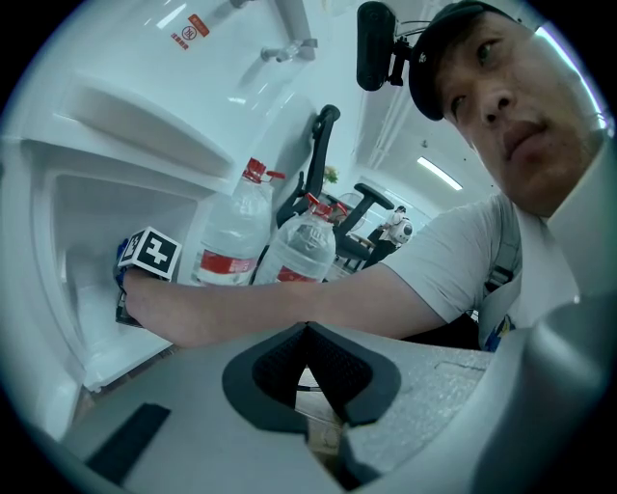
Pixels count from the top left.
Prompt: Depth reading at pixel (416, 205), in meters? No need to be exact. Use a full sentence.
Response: The distance between the lens and pixel (416, 205) is 2.6 m.

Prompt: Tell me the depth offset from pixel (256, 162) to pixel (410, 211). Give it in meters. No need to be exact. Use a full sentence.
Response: The offset in depth of pixel (410, 211) relative to pixel (256, 162) is 2.2 m.

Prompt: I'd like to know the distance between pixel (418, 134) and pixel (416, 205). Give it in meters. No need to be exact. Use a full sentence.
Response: Pixel (416, 205) lies at a distance from pixel (418, 134) of about 1.5 m.

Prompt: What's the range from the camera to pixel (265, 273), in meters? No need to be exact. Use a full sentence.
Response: Measured from the camera, pixel (265, 273) is 0.5 m away.

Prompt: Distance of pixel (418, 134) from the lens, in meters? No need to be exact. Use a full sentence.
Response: The estimated depth of pixel (418, 134) from the camera is 1.5 m.

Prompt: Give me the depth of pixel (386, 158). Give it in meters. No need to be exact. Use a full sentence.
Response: Pixel (386, 158) lies at roughly 2.2 m from the camera.

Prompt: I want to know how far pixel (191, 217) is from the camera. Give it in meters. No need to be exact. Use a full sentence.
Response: Pixel (191, 217) lies at roughly 0.2 m from the camera.

